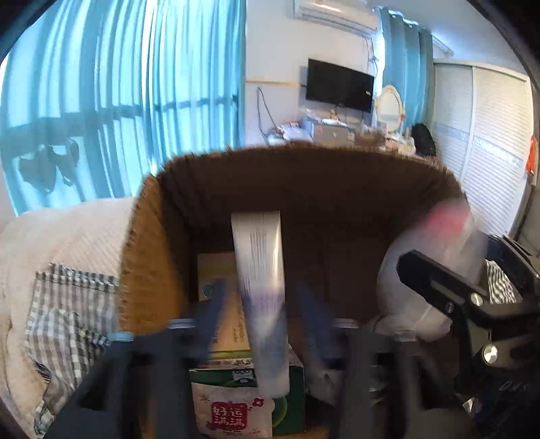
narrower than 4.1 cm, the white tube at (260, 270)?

Yep.

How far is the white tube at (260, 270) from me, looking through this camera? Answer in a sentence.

From the viewpoint of this photo, the white tube at (260, 270) is 9.8 cm away.

